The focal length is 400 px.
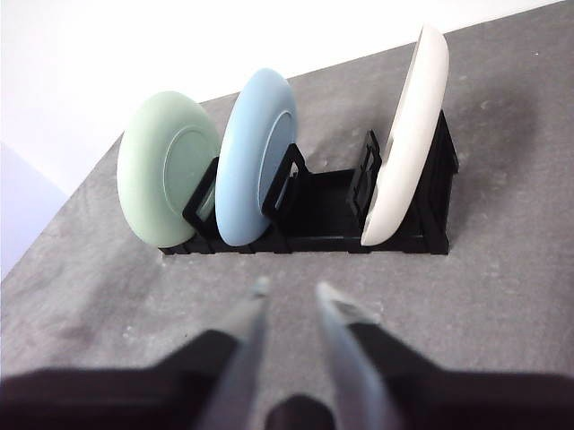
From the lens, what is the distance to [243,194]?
0.386 meters

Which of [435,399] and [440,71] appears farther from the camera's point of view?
[440,71]

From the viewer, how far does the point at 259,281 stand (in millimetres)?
475

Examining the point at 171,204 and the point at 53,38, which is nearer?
the point at 171,204

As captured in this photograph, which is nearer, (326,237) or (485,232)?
(485,232)

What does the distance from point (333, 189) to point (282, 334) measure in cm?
19.2

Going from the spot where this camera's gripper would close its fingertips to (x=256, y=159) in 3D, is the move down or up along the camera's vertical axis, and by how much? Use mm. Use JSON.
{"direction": "up", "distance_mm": 77}

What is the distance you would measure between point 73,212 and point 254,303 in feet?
2.876

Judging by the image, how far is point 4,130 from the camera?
3.701 ft

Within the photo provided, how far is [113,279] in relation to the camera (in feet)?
2.033

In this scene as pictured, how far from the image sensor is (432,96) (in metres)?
0.284

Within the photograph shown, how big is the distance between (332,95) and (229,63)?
26.0 centimetres

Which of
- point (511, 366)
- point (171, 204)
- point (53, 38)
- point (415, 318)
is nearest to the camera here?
point (511, 366)

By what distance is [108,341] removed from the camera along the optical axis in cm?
53.2

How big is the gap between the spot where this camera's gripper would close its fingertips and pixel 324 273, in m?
0.309

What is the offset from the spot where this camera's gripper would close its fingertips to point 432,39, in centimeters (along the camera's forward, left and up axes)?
(16.5, -10.2, 15.4)

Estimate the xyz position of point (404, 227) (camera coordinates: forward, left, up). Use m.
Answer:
(0.390, -0.107, -0.014)

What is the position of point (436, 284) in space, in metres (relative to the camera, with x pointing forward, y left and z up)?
(0.369, -0.129, -0.064)

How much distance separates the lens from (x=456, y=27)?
619 mm

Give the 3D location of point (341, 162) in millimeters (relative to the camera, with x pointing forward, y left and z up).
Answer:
(549, -64, 70)

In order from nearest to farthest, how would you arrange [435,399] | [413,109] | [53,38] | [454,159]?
[435,399] < [413,109] < [454,159] < [53,38]

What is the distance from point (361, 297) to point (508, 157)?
21.1 cm

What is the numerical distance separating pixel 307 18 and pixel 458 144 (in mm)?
374

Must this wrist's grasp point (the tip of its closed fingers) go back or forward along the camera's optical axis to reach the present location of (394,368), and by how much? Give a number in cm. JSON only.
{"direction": "back", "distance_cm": 5.4}

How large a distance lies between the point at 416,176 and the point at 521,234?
137 mm

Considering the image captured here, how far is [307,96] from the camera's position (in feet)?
2.318

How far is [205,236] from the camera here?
538mm
